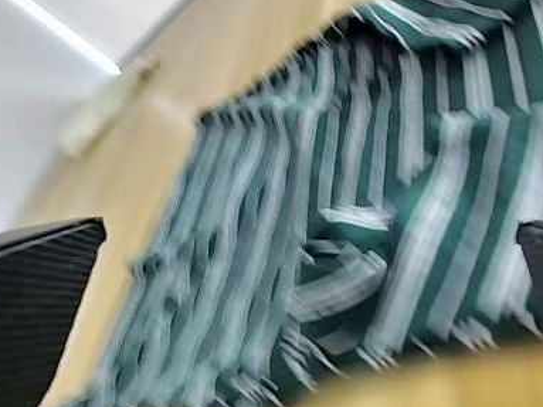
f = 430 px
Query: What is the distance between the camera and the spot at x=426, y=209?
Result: 196 mm
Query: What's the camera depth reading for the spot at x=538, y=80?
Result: 198 mm
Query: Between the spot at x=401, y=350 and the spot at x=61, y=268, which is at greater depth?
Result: the spot at x=401, y=350
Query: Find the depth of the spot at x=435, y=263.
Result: 183 mm
